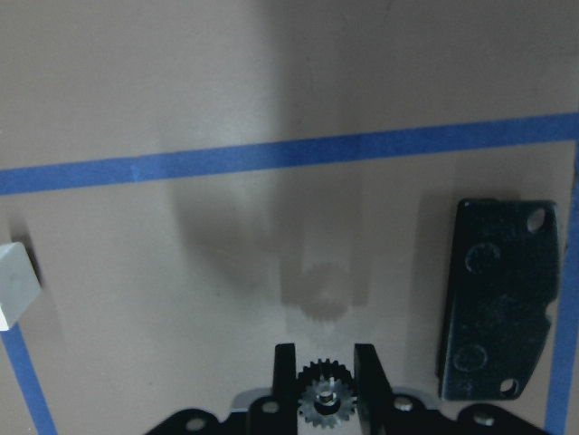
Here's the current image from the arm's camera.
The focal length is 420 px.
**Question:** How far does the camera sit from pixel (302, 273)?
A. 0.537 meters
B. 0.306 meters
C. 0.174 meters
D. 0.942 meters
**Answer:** C. 0.174 meters

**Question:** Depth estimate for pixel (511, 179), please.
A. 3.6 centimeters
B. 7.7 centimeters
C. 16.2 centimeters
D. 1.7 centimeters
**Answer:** C. 16.2 centimeters

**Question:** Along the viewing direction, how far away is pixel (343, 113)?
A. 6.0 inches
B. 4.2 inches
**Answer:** A. 6.0 inches

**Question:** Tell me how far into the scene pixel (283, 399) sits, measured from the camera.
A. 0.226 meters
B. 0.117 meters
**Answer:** B. 0.117 meters

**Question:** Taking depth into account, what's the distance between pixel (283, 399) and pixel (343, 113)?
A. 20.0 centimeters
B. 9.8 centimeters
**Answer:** B. 9.8 centimeters

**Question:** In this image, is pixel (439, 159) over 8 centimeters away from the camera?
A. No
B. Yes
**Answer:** B. Yes

